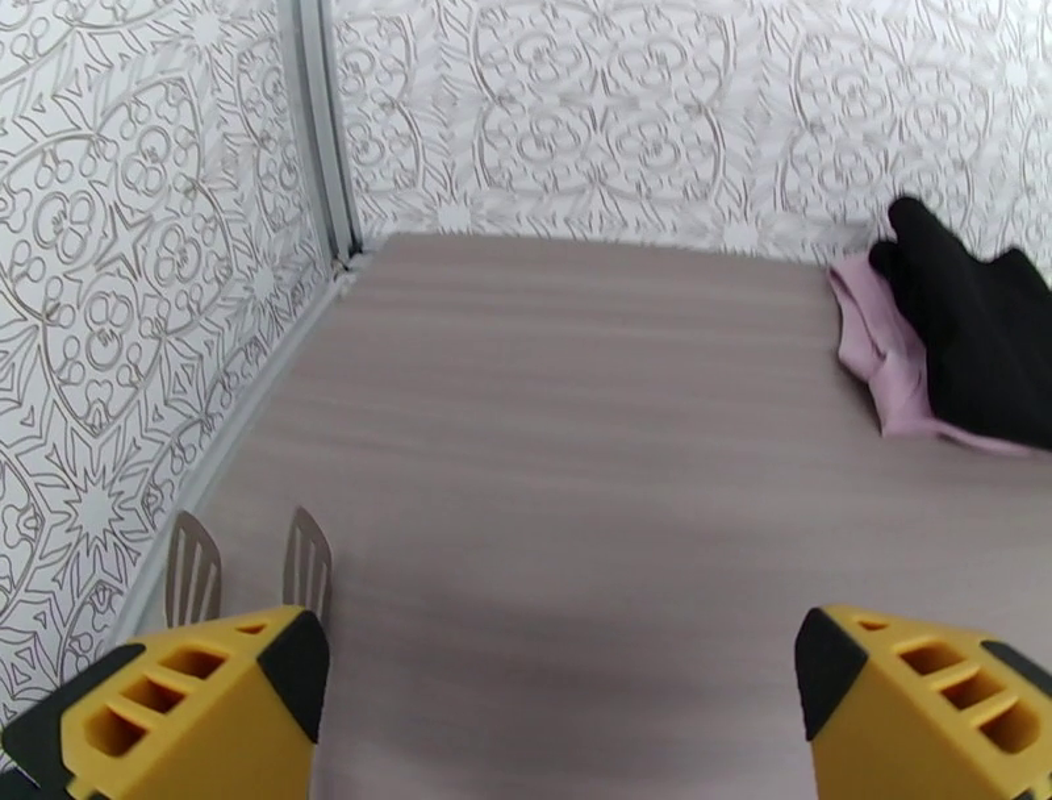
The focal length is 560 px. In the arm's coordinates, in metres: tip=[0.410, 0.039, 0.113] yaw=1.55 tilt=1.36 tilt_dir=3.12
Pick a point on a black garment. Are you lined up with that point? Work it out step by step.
Black garment: pixel (980, 336)
Where the gripper would land if lowered vertically: (553, 761)
Error right in the image ≈ 0.242 m
Error up in the image ≈ 0.158 m
Image right, in the arm's axes = (cos(yaw), sin(yaw)) = (cos(1.55), sin(1.55)) = (0.021, 1.000)
Image up, in the arm's axes = (-sin(yaw), cos(yaw)) = (-1.000, 0.021)
Move = error right × image right + error up × image up = 0.242 × (0.021, 1.000) + 0.158 × (-1.000, 0.021) = (-0.153, 0.245) m
New position = tip + move = (0.410, 0.039) + (-0.153, 0.245) = (0.257, 0.284) m
Length of the move = √((-0.153)² + 0.245²) = 0.289 m
Lined up (within 0.02 m)? 0.289 ≥ 0.02, so no
